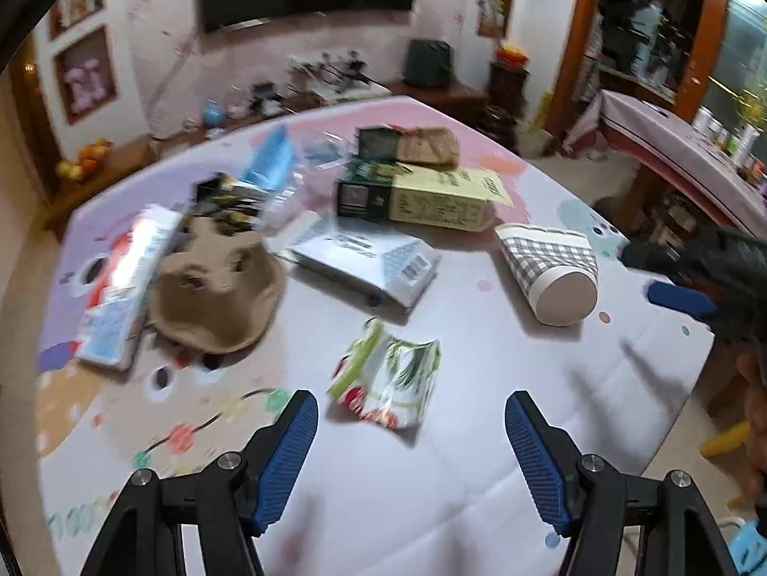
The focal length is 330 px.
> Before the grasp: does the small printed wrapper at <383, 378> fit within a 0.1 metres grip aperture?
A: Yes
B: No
A: Yes
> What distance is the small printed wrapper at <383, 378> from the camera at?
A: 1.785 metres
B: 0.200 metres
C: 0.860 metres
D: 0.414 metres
B: 0.200 metres
